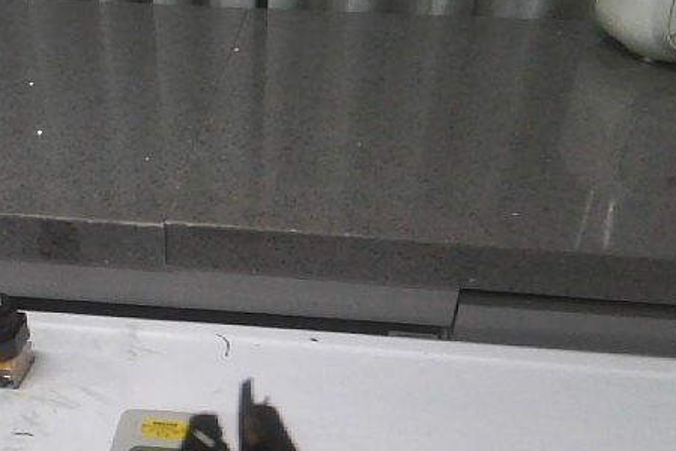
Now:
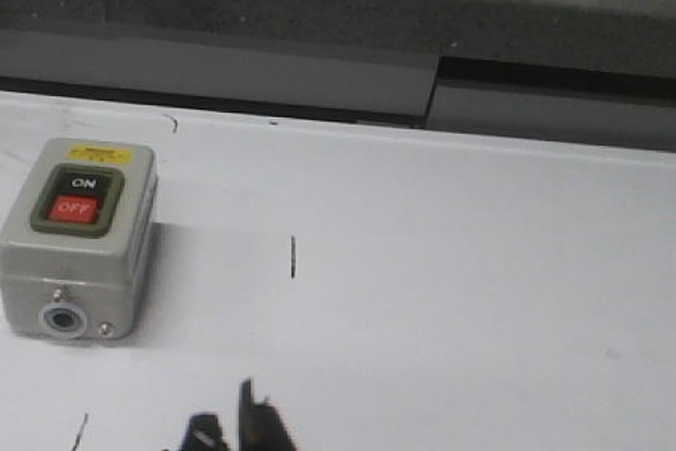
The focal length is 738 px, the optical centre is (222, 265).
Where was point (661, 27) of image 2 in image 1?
[661, 267]
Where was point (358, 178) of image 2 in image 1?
[390, 404]
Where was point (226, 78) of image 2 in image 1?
[270, 300]
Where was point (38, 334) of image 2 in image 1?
out of view
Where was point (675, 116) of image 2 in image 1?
out of view
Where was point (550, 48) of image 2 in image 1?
[560, 283]
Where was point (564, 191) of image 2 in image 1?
[580, 413]
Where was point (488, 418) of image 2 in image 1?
out of view
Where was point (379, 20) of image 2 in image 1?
[403, 262]
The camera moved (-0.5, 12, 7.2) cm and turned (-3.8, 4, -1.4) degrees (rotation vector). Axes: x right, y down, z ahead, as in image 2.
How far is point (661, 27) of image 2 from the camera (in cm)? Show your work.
Match in image 1: (661, 267)
Lens distortion: small
Corrected for the turn = (661, 267) rotated by (3.8, -4, 1.4) degrees = (595, 229)
Shift in y = 229 - 27 = 202 px
Pixels from centre = 229 - 265 = -36 px
Depth = (focal length * move down - pixels from centre * move ahead) / shift = (738 * 12 - (-36) * 7.2) / 202 = (8856 - (-259.2)) / 202 = 9115.2 / 202 = 45.1 cm
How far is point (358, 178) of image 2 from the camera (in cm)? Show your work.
Match in image 1: (390, 404)
Lens distortion: small
Corrected for the turn = (390, 404) rotated by (3.8, -4, 1.4) degrees = (332, 356)
Shift in y = 356 - 178 = 178 px
Pixels from centre = 356 - 265 = 91 px
Depth = (focal length * move down - pixels from centre * move ahead) / shift = (738 * 12 - 91 * 7.2) / 178 = (8856 - 655.2) / 178 = 8200.8 / 178 = 46.1 cm
